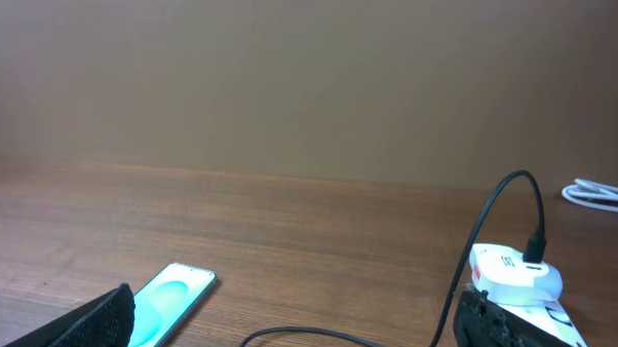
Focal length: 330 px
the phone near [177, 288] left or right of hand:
left
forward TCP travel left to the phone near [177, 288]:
0.209 m
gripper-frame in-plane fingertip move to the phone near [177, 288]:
left by 0.131 m and down by 0.183 m
